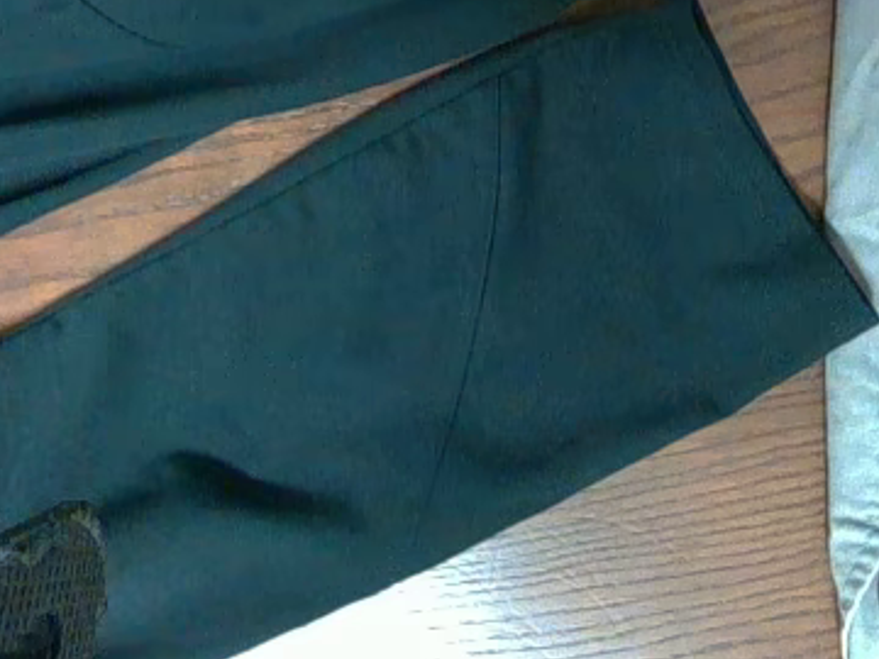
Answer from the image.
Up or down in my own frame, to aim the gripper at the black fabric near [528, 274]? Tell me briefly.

You'd move down.

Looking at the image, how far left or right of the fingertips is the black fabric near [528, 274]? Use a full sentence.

The off-center distance of the black fabric near [528, 274] from the gripper centerline is 1.1 cm right.

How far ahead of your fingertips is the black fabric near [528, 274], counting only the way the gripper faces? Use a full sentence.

Along where the gripper points, the separation between its tips and the black fabric near [528, 274] is 15.8 cm.

